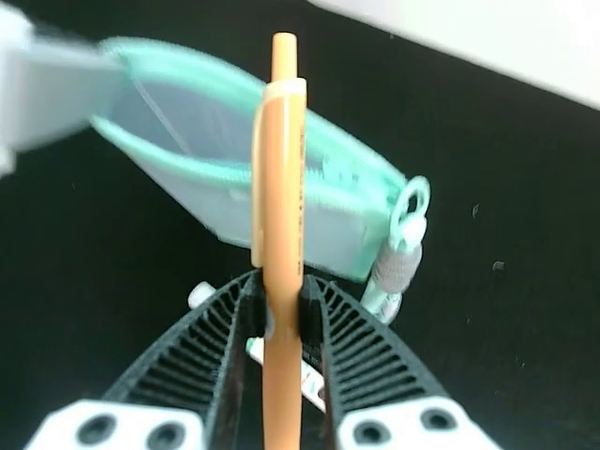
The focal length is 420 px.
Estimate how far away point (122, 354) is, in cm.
32.9
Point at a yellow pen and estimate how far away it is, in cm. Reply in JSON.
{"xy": [278, 178], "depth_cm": 12.5}
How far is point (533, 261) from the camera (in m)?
0.355
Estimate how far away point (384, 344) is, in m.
0.098
